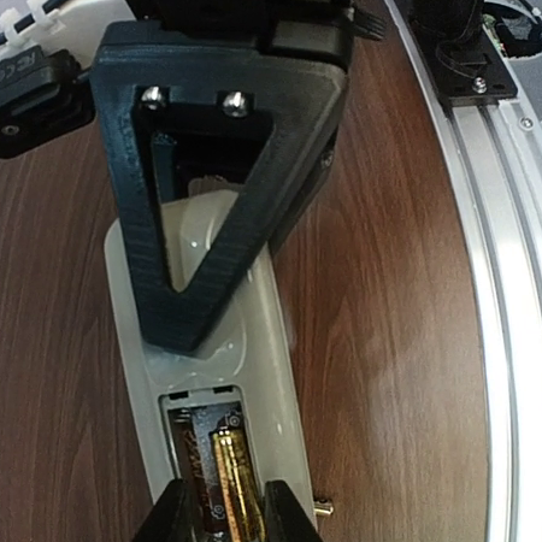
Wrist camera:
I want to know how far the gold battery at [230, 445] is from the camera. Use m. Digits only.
0.106

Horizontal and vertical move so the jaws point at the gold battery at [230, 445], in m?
0.001 to the right, 0.003 up

